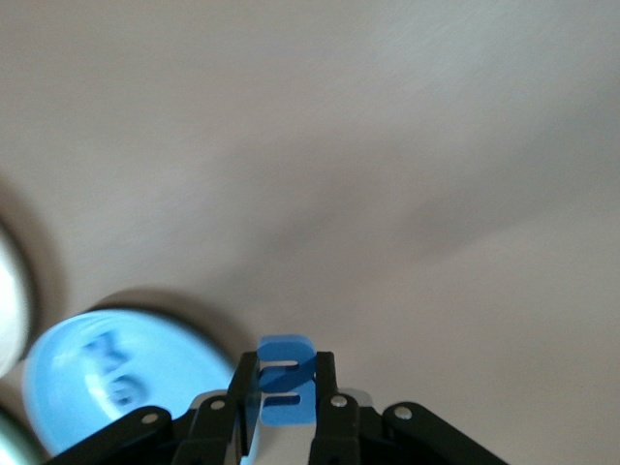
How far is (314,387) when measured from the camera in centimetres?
15.2

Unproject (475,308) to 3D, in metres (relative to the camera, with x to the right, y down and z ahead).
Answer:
(0.112, 0.051, 0.257)

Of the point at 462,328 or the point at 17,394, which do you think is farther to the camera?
the point at 17,394

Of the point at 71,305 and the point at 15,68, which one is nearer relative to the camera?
the point at 15,68

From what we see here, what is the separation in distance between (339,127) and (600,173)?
6.17 inches

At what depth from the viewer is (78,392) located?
0.319 meters

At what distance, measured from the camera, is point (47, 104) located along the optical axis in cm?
25.3

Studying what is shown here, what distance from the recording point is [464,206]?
0.776 ft

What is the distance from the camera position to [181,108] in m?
0.241

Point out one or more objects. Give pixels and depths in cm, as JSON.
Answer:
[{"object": "blue letter", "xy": [285, 381], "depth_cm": 15.0}]

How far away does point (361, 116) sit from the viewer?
227 millimetres

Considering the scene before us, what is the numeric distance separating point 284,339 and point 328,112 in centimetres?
14.1

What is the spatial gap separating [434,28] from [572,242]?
6.12 inches

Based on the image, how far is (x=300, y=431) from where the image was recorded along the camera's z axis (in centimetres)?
31.3

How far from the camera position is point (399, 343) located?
10.74 inches

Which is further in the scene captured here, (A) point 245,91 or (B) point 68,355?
(B) point 68,355

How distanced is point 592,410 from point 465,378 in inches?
3.59

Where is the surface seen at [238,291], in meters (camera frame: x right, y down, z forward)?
(-0.054, 0.042, 0.278)
